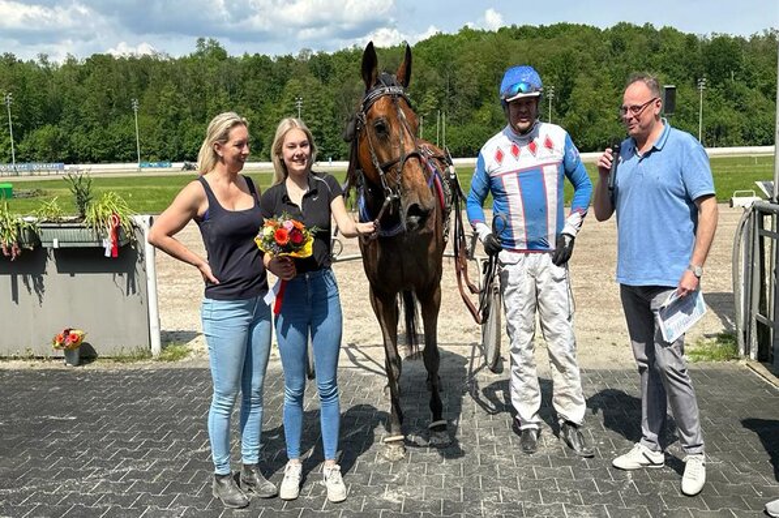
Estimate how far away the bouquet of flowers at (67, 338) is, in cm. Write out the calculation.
Endpoints: (52, 339), (84, 337)
Physical size ≈ 32.1 cm
Apparent size = √((84 - 52)² + (339 - 337)²) = 32 px
Focal length ≈ 680 px
Depth = focal length · physical size / apparent size = 680 · 32.1 / 32 = 682.1 cm
